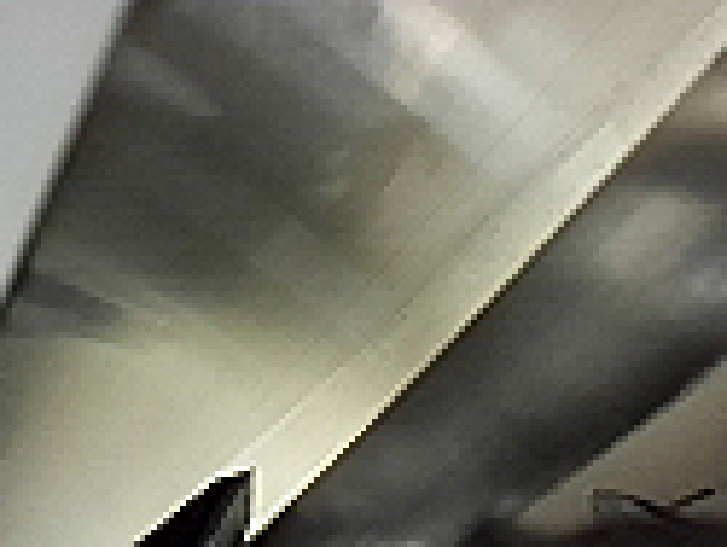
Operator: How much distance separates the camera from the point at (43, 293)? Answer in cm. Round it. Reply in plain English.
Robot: In this image, the depth of the point at (43, 293) is roughly 17 centimeters.
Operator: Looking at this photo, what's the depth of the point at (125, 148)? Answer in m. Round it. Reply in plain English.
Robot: In this image, the depth of the point at (125, 148) is roughly 0.15 meters.
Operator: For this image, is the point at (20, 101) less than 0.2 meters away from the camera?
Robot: yes
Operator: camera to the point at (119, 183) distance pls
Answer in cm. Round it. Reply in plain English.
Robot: Measured from the camera, the point at (119, 183) is 16 centimeters away.
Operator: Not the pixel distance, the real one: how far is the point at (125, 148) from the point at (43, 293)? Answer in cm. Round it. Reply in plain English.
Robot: A straight line from the point at (125, 148) to the point at (43, 293) would be 6 centimeters long.
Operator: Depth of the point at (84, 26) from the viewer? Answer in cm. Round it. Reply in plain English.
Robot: The z-distance from the camera to the point at (84, 26) is 10 centimeters.
